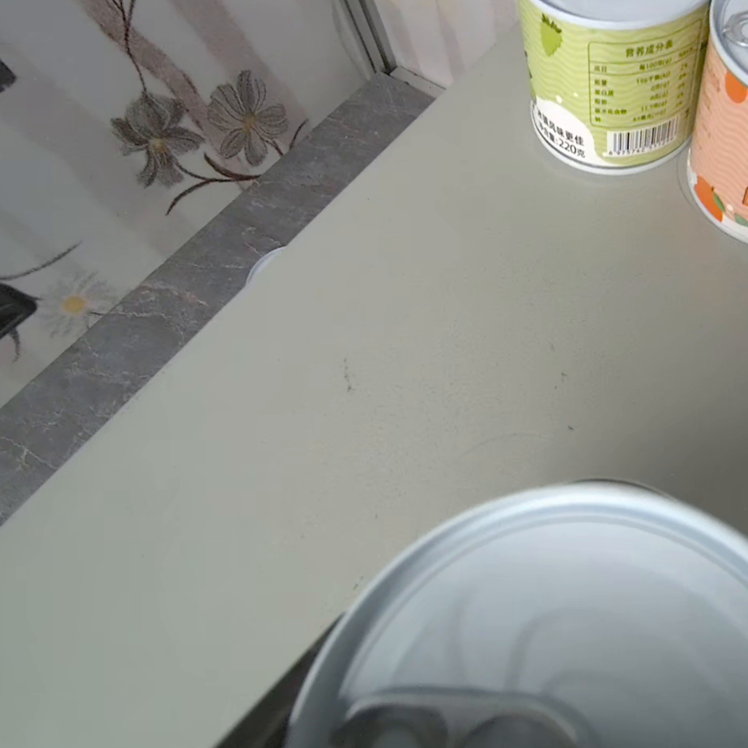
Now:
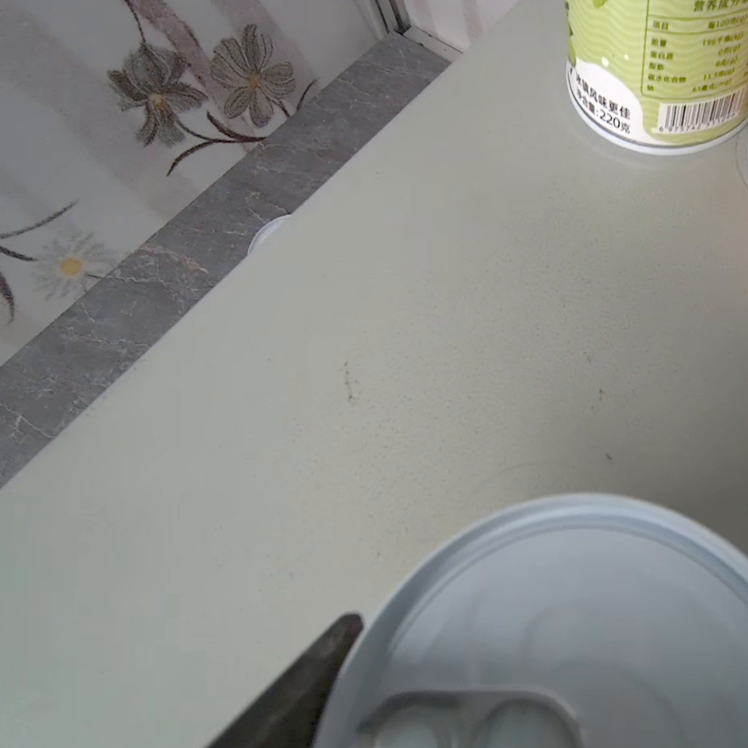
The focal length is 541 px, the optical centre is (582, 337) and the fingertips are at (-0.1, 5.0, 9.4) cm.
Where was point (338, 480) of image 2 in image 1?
[341, 459]
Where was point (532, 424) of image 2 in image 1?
[505, 404]
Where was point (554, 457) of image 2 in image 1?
[524, 430]
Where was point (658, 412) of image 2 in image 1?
[612, 389]
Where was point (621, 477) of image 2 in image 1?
[582, 444]
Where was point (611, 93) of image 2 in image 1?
[566, 124]
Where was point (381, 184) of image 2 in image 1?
[371, 210]
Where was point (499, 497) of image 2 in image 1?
[478, 466]
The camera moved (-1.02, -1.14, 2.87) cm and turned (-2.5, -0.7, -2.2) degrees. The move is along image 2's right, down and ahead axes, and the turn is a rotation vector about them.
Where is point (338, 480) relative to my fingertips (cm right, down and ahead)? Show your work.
Same point in image 1: (341, 459)
Lens distortion: small
Without the rotation = (341, 459) rotated by (2.5, 0.7, 2.2) degrees = (347, 425)
Shift in y = 425 − 480 = -55 px
Pixels from centre = 425 − 337 = 88 px
Depth = (focal length × move down − pixels from centre × move ahead) ÷ shift = (541 × (-1.14) − 88 × 2.87) ÷ (-55) = (-616.74 − 252.56) ÷ (-55) = -869.3 ÷ (-55) = 15.8 cm
Right of the camera ≈ -7.1 cm
Down from the camera ≈ 3.9 cm
Offset = (right, down, depth) − fingertips = (-7.1, 3.9, 15.8) − (-0.1, 5.0, 9.4) = (-7.0, -1.1, 6.4) cm
Between the fingers? no
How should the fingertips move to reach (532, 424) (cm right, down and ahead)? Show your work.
Same point in image 1: (505, 404)
Lens distortion: small
Without the rotation = (505, 404) rotated by (2.5, 0.7, 2.2) degrees = (510, 377)
Shift in y = 377 − 424 = -47 px
Pixels from centre = 377 − 337 = 40 px
Depth = (focal length × move down − pixels from centre × move ahead) ÷ shift = (541 × (-1.14) − 40 × 2.87) ÷ (-47) = (-616.74 − 114.8) ÷ (-47) = -731.54 ÷ (-47) = 15.6 cm
Right of the camera = (x − centre x) × depth ÷ focal length = (532 − 582) × 15.6 ÷ 541 = -1.4 cm
Down from the camera = (y − centre y) × depth ÷ focal length = (424 − 337) × 15.6 ÷ 541 = 2.5 cm
Offset = (right, down, depth) − fingertips = (-1.4, 2.5, 15.6) − (-0.1, 5.0, 9.4) = (-1.3, -2.5, 6.2) cm
Between the fingers? no
